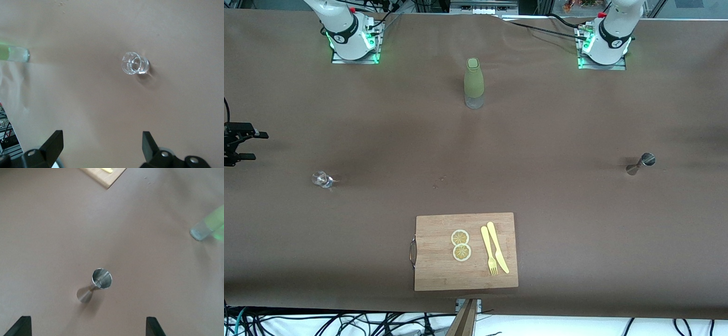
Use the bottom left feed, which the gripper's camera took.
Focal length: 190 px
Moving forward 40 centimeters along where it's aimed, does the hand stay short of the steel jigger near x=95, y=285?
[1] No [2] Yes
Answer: [1]
